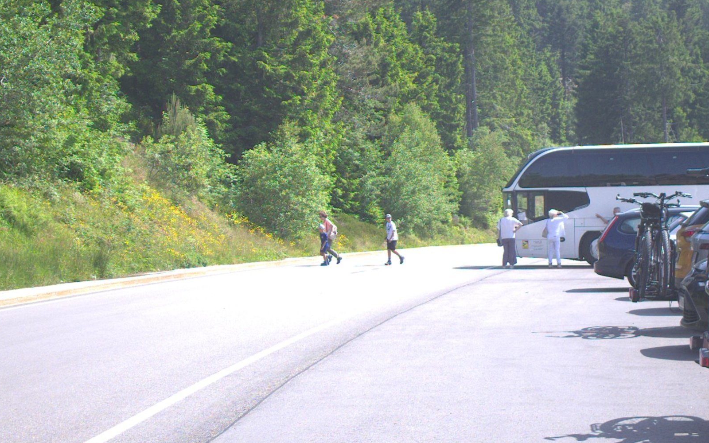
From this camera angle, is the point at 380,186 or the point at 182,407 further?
the point at 380,186

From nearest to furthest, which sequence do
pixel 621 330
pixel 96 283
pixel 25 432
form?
pixel 25 432 < pixel 621 330 < pixel 96 283

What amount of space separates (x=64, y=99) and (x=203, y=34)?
27137 millimetres

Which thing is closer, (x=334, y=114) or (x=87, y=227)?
(x=87, y=227)

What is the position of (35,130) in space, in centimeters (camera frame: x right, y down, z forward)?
(-926, -265, 4409)

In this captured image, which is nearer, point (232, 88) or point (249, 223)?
point (249, 223)

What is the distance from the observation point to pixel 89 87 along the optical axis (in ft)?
146

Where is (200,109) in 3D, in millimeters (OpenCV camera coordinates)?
(-6772, -4908, 66782)

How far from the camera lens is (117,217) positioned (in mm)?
45640

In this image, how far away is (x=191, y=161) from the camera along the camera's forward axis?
55303mm

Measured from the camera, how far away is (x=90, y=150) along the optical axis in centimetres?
4698

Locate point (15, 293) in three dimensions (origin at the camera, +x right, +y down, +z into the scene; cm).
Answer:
(-676, 142, 3025)

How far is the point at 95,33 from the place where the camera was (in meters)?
49.3

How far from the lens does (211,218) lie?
54464 mm

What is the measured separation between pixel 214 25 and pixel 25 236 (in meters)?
31.4

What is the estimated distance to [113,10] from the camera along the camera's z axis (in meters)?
50.5

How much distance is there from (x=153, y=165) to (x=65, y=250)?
15850mm

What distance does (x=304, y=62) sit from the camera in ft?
230

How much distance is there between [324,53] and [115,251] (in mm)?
31573

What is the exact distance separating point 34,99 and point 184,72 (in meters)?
28.4

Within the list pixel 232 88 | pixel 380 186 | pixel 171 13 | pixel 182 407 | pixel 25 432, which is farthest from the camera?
pixel 380 186

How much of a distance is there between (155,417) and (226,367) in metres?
3.46

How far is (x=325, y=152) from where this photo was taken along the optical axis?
64657mm
